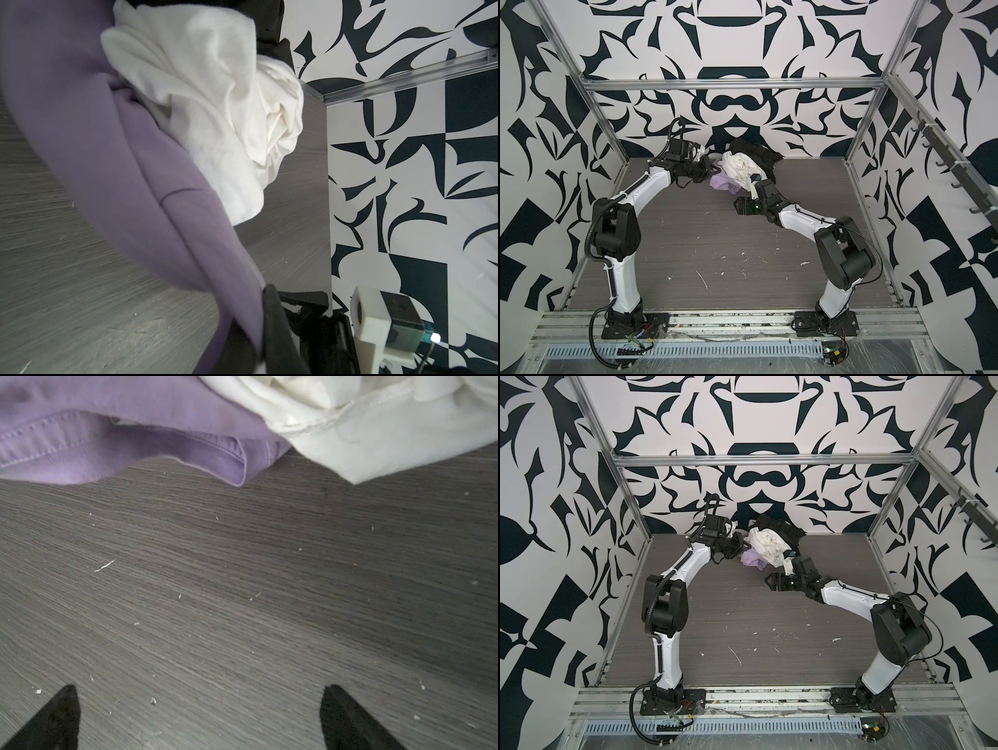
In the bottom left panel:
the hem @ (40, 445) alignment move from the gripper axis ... left: 0.055 m / up: 0.067 m
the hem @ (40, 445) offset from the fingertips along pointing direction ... 0.041 m
